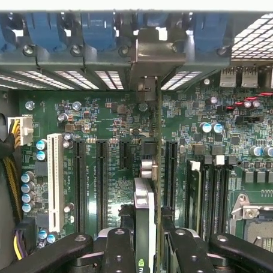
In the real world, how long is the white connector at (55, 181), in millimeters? 87 millimeters
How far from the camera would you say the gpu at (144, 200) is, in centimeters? 13.2 centimeters
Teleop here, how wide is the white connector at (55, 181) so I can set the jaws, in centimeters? 1.3 centimeters
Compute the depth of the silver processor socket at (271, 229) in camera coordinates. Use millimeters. 217 millimeters
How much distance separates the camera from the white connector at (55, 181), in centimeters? 20.5 centimeters
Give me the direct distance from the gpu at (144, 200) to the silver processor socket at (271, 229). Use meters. 0.158 meters
